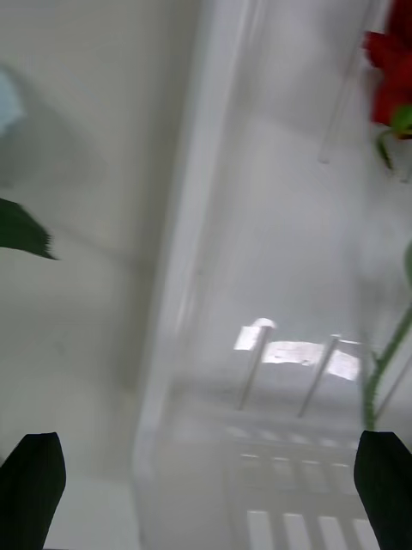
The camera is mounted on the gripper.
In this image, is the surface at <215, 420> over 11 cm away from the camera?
Yes.
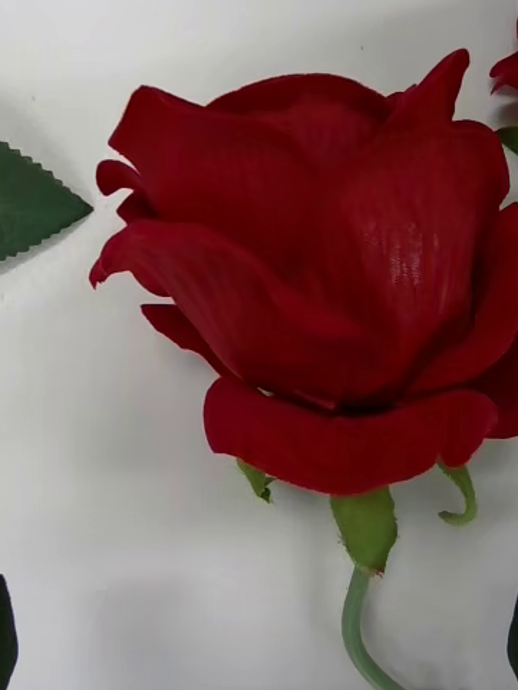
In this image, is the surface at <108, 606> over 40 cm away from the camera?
No.
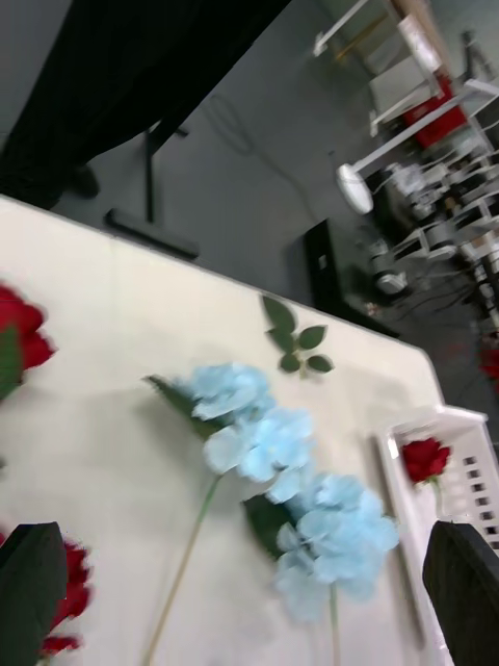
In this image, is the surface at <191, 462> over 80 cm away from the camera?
No.
